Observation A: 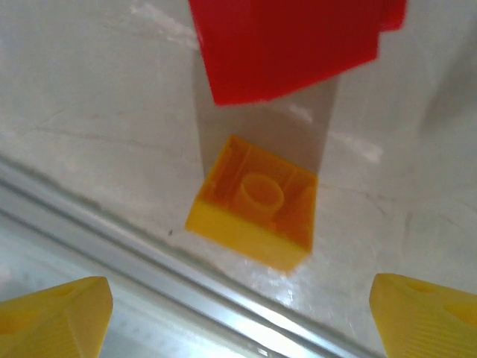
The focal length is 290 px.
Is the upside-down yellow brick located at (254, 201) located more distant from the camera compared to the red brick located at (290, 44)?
yes
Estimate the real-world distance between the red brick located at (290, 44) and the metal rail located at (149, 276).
15.3 cm
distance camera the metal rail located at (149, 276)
16.6 cm
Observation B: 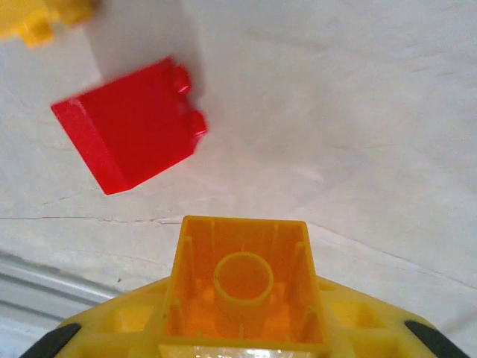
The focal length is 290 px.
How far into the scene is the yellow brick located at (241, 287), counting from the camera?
7.9 cm
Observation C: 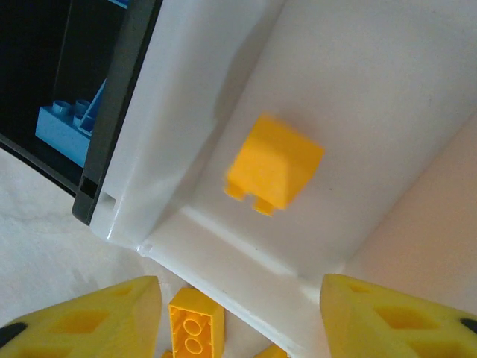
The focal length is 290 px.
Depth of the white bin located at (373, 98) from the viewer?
13.8 cm
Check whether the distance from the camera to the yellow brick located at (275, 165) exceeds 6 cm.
yes
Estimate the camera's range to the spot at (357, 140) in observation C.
14.6 cm
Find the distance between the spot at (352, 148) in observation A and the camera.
8.6 cm
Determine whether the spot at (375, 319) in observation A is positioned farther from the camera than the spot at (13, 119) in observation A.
no
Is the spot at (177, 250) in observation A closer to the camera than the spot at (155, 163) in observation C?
no
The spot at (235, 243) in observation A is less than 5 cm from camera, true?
no
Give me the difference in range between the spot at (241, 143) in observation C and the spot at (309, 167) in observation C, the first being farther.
3.6 cm
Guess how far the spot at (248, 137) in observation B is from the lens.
11.5 cm
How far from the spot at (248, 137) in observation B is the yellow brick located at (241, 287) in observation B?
5.8 cm
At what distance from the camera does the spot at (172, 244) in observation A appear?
14.0 cm
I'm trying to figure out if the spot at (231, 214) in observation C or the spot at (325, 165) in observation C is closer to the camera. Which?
the spot at (325, 165) in observation C
